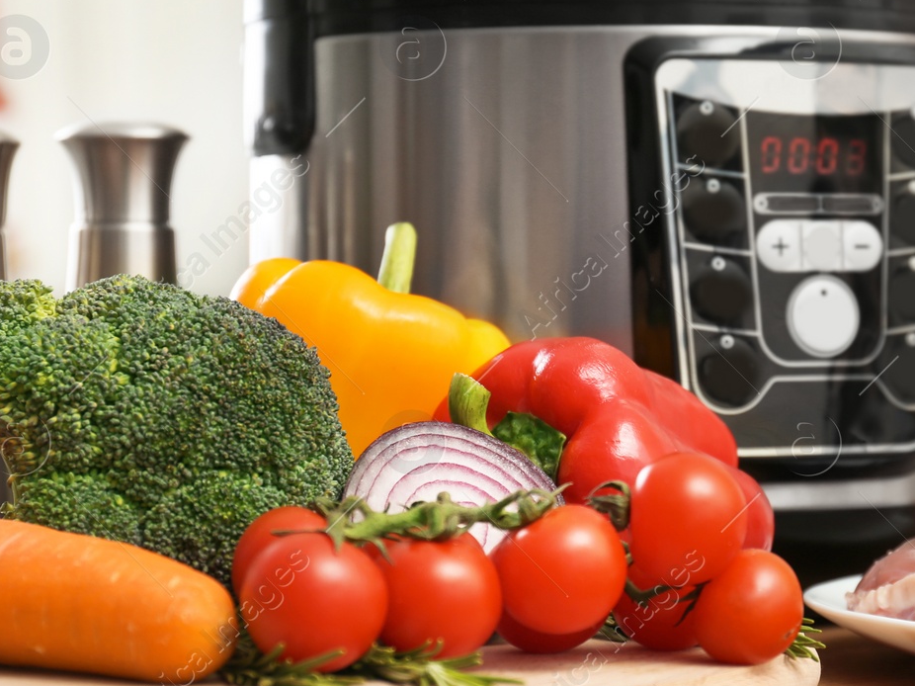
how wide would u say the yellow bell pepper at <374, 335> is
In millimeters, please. Something like 83 mm.
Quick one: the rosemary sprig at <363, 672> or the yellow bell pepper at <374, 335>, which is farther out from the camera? The more distant is the yellow bell pepper.
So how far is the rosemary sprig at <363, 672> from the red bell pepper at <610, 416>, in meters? Straight line: 0.123 m.
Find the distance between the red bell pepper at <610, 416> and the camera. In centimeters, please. About 69.3 cm from the camera.
